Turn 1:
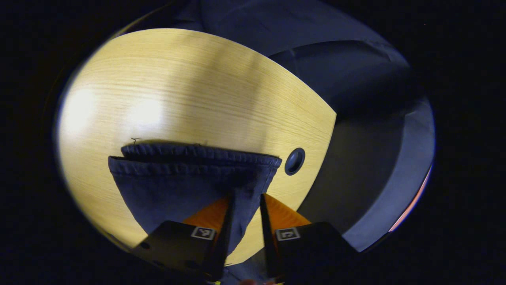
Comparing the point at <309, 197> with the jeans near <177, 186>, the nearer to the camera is the jeans near <177, 186>.
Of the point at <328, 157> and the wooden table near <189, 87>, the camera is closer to the wooden table near <189, 87>.
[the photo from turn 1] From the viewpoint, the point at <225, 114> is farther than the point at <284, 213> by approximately 0.03 m.
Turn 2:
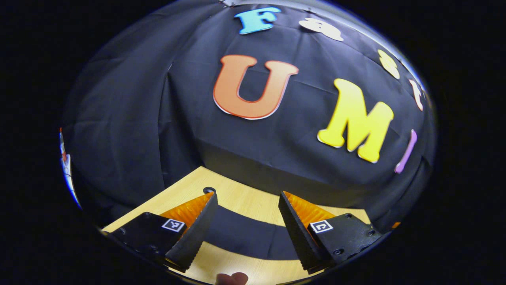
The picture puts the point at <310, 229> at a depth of 0.06 m.
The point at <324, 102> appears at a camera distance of 0.40 m.
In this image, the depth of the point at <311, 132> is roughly 0.45 m.
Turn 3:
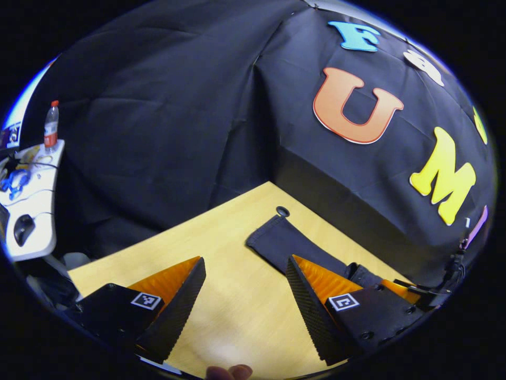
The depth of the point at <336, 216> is 0.57 m.
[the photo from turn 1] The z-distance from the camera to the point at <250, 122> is 0.14 m.
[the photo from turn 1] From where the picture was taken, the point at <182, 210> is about 0.11 m away.
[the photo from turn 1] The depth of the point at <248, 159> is 0.15 m.
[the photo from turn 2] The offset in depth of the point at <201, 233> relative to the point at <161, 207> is -0.27 m.
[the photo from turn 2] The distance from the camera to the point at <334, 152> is 0.42 m.
